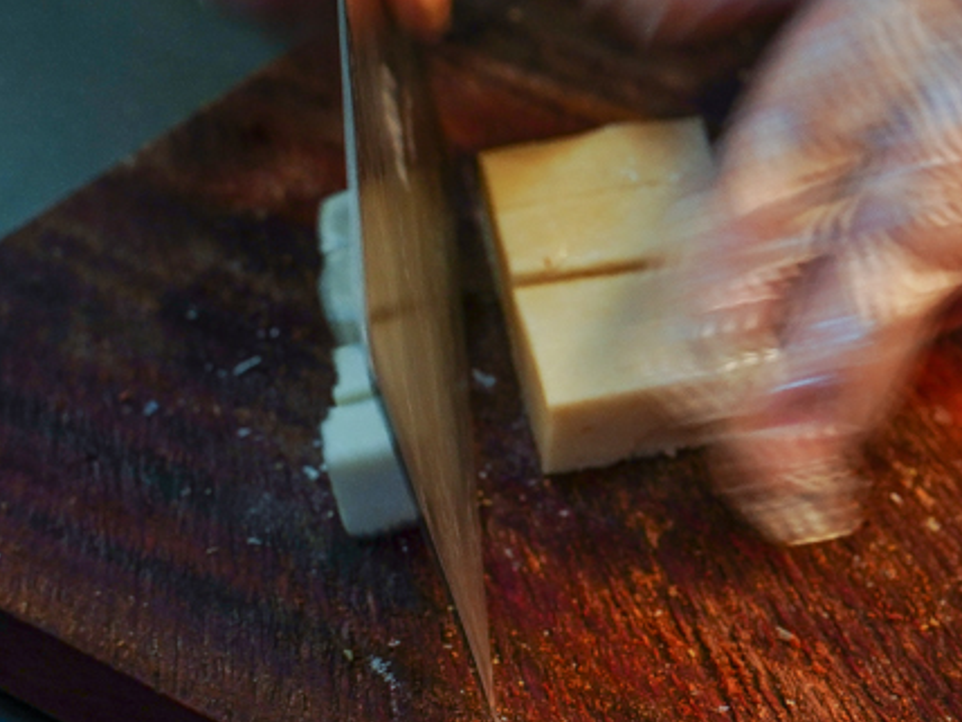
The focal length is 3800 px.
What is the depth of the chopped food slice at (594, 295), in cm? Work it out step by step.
Edges: (599, 127), (599, 467)
True span ≈ 6.4 cm
Span in pixels = 467 − 127 = 340 px
Distance from the camera = focal length × true span ÷ span in pixels = 3800 × 6.4 ÷ 340 = 71.5 cm
